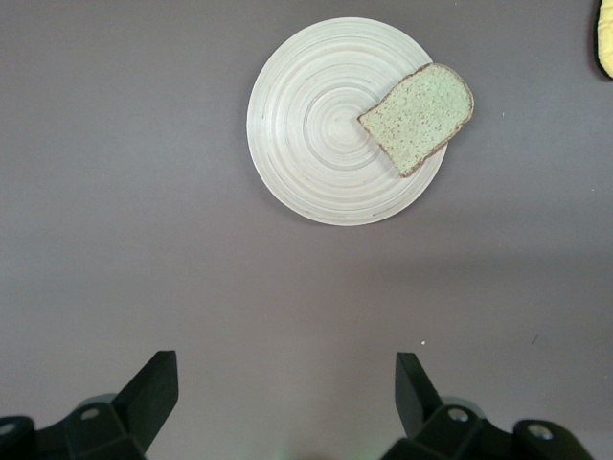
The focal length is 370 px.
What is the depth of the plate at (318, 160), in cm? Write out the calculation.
Real size ~ 30.7 cm
Edge pixels: (326, 20), (360, 223)
Apparent size = sqrt((360 - 326)**2 + (223 - 20)**2) = 206 px
Distance from the camera = focal length * real size / apparent size = 370 * 30.7 / 206 = 55.1 cm
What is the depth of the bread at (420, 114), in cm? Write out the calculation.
Real size ~ 11.0 cm
Edge pixels: (396, 86), (445, 143)
Apparent size = sqrt((445 - 396)**2 + (143 - 86)**2) = 75 px
Distance from the camera = focal length * real size / apparent size = 370 * 11.0 / 75 = 54.3 cm
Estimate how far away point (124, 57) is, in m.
0.59
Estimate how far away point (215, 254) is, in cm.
63.7
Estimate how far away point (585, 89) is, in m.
0.56
